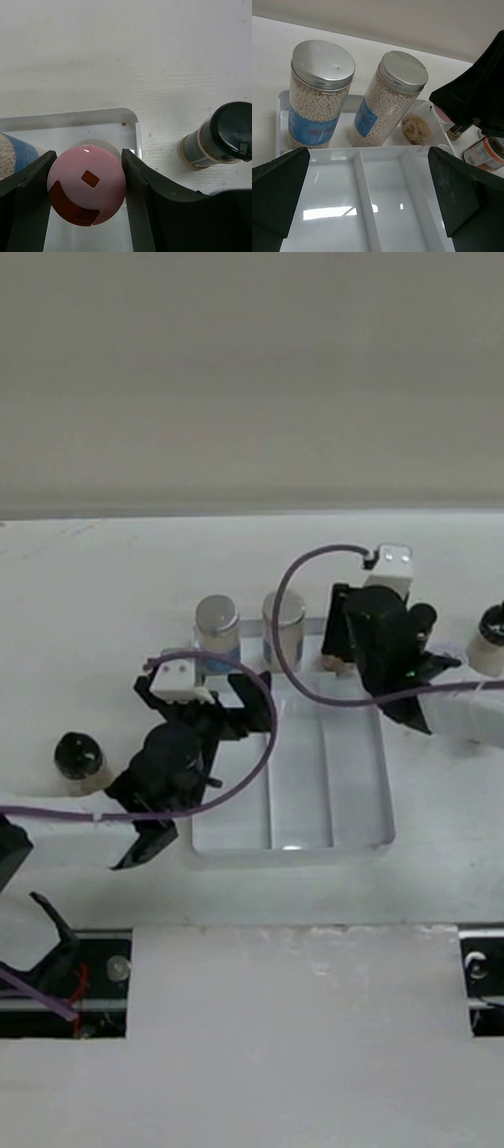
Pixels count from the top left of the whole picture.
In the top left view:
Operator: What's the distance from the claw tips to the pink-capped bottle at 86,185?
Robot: Approximately 40 millimeters.
